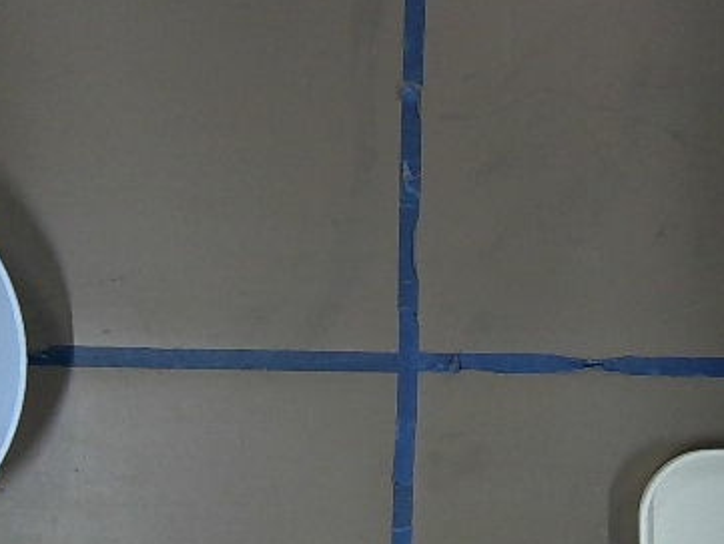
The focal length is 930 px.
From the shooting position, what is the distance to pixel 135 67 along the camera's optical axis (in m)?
0.456

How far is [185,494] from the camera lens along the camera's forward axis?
460 millimetres

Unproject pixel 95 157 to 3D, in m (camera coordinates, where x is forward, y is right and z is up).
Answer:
(0.457, -0.128, 0.054)

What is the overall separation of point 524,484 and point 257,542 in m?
0.137

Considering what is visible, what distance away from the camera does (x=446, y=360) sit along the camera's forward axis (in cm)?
45.8

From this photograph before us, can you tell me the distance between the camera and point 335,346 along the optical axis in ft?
1.503

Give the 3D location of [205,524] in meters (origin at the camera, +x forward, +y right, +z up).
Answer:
(0.460, -0.078, -0.126)

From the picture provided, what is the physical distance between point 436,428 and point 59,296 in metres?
0.196

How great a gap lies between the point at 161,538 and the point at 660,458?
0.255 meters

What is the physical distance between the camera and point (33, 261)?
45.9cm

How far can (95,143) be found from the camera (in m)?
0.457

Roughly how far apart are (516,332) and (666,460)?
102mm

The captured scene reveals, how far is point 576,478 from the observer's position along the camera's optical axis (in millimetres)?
459

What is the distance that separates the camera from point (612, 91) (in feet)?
1.496

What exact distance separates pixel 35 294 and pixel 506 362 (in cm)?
23.3

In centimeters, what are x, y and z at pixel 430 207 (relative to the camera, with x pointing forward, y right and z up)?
(45.7, 3.4, 3.1)

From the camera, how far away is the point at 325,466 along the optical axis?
45.9 centimetres

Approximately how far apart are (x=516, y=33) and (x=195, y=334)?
0.702 feet
